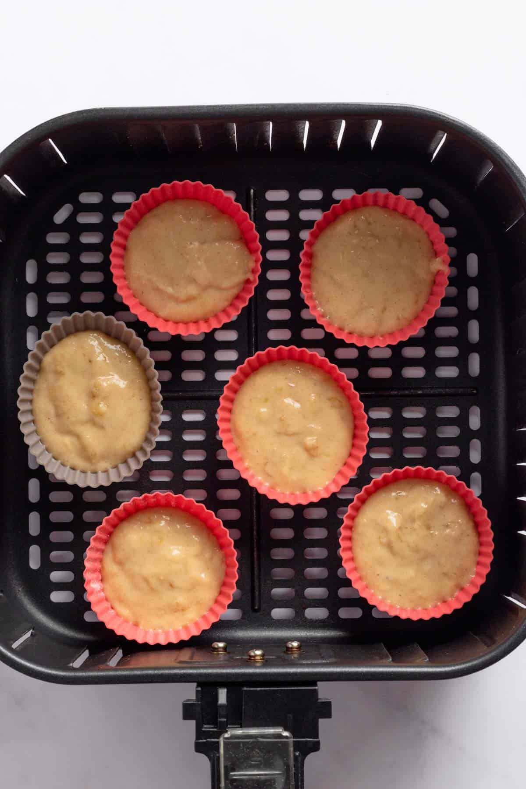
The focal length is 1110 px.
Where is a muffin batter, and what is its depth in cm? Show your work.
Position in the image: (91, 402)
Edge pixels: (87, 331), (94, 469)
Apparent span = √((94 − 87)² + (469 − 331)²) = 138 px
Physical span ≈ 6.2 cm
Distance from the camera = focal length × physical span / apparent span = 1110 × 6.2 / 138 = 49.9 cm
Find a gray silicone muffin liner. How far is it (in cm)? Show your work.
Position in the image: (29, 387)
Edge pixels: (86, 311), (87, 487)
Apparent span = √((87 − 86)² + (487 − 311)²) = 176 px
Physical span ≈ 7.9 cm
Distance from the camera = focal length × physical span / apparent span = 1110 × 7.9 / 176 = 49.8 cm
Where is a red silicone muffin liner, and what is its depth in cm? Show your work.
Position in the image: (342, 385)
Edge pixels: (246, 360), (341, 486)
Apparent span = √((341 − 246)² + (486 − 360)²) = 158 px
Physical span ≈ 7.0 cm
Distance from the camera = focal length × physical span / apparent span = 1110 × 7.0 / 158 = 49.2 cm
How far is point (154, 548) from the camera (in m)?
0.490
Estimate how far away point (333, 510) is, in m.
0.508
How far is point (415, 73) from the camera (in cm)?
51.7
